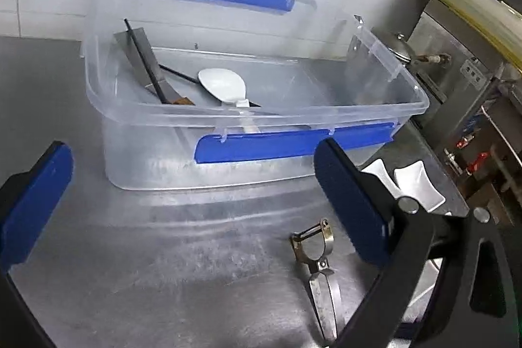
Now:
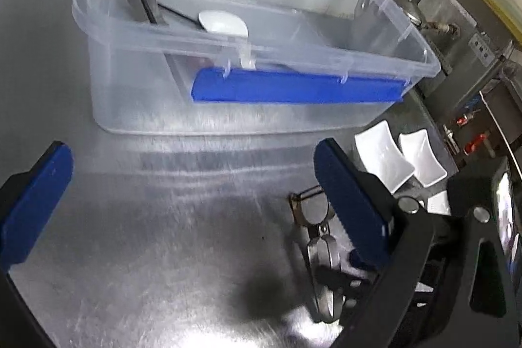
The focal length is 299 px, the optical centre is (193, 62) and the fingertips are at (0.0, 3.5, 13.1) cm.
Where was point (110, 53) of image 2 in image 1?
[123, 128]
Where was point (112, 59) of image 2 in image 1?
[125, 132]
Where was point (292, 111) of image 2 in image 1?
[290, 161]
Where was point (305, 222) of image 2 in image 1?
[306, 258]
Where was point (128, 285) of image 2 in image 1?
[145, 323]
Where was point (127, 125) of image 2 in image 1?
[138, 183]
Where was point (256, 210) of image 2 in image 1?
[260, 252]
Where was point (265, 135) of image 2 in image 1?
[266, 184]
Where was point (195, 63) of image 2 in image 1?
[199, 131]
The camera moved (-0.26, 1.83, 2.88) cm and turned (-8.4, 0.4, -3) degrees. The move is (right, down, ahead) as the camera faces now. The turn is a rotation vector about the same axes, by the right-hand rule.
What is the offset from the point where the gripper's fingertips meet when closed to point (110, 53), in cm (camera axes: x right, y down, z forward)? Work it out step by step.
In image 1: (123, 128)
Lens distortion: small
Corrected for the turn = (123, 128) rotated by (8.4, -0.4, 3) degrees = (120, 80)
Disparity in y = 80 − 53 = 27 px
Pixels from centre = 80 − 62 = 18 px
Depth = (focal length × move down − pixels from centre × move ahead) ÷ disparity = (299 × 1.83 − 18 × 2.88) ÷ 27 = (547.17 − 51.84) ÷ 27 = 495.33 ÷ 27 = 18.3 cm
Right of the camera = (x − centre x) × depth ÷ focal length = (110 − 193) × 18.3 ÷ 299 = -5.1 cm
Down from the camera = (y − centre y) × depth ÷ focal length = (53 − 62) × 18.3 ÷ 299 = -0.6 cm
From the fingertips = (right, down, depth) − fingertips = (-5.1, -0.6, 18.3) − (0.0, 3.5, 13.1) = (-5.1, -4.1, 5.2) cm
Is that point where the fingertips would close? no
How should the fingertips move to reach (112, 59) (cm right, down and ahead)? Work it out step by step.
In image 1: (125, 132)
Lens distortion: too large to triangulate
Depth by eye ≈ 18.4 cm
Right of the camera = (x − centre x) × depth ÷ focal length = (112 − 193) × 18.4 ÷ 299 = -5.0 cm
Down from the camera = (y − centre y) × depth ÷ focal length = (59 − 62) × 18.4 ÷ 299 = -0.2 cm
From the fingertips = (right, down, depth) − fingertips = (-5.0, -0.2, 18.4) − (0.0, 3.5, 13.1) = (-5.0, -3.7, 5.3) cm
Is that point where the fingertips would close? no
